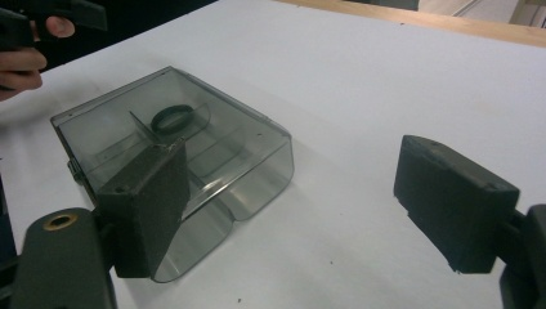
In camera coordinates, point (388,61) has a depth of 0.331 metres.
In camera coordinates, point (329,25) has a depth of 0.428 metres.
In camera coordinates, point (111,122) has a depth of 0.276 metres.
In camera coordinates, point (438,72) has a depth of 0.300 metres.
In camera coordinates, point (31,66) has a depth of 0.313 metres.
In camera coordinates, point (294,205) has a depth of 0.208 metres.
